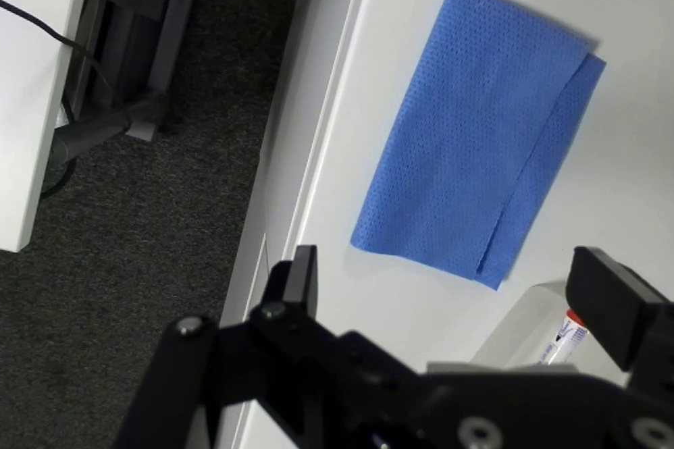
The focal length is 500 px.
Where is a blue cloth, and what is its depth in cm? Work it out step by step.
Position in the image: (508, 71)
Opposite edges: (428, 264), (532, 13)
Span in the image = √((532 − 428)² + (264 − 13)²) = 272 px
Actual span ≈ 18.7 cm
Depth = focal length × actual span ÷ span in the image = 500 × 18.7 ÷ 272 = 34.4 cm
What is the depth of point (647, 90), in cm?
36.9
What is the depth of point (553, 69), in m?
0.338
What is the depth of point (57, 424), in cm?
136.3
